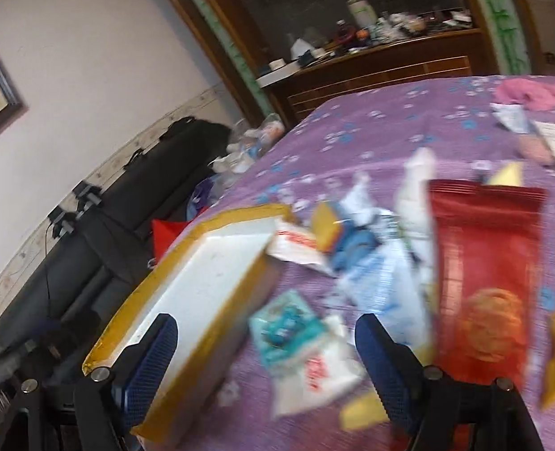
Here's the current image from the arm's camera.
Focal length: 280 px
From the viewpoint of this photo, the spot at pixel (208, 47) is 145.6 centimeters away.
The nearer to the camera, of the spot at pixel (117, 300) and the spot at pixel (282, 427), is the spot at pixel (282, 427).
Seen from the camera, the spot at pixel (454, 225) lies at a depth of 14.9 centimeters.
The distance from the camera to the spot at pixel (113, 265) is 103.8 centimeters.
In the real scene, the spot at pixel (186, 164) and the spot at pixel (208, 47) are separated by 82.6 centimeters, point to point.
